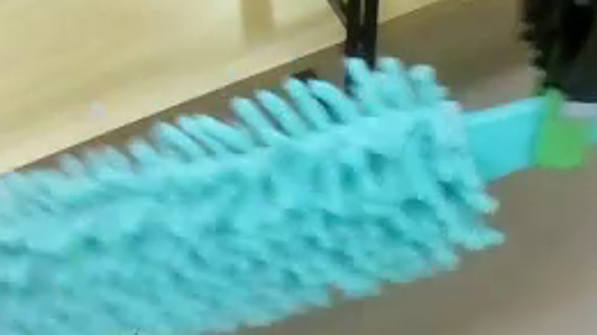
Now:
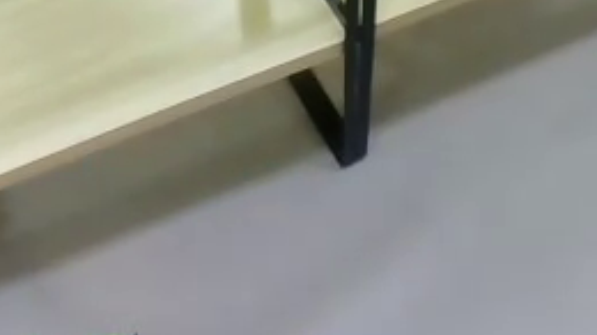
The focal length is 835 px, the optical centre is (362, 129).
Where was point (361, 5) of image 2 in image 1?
[363, 4]
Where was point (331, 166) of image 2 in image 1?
hidden
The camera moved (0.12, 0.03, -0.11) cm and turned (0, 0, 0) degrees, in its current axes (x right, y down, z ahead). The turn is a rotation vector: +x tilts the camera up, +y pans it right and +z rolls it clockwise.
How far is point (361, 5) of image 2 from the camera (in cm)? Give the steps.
In image 1: (363, 4)
Lens distortion: small
Without the rotation = (363, 4) rotated by (0, 0, 0) degrees = (363, 4)
Disparity in x = 363 - 361 = 2 px, too small to triangulate
Depth by eye ~ 50.9 cm
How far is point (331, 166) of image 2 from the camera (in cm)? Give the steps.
In image 1: hidden, so can't triangulate
Depth by eye ~ 67.7 cm
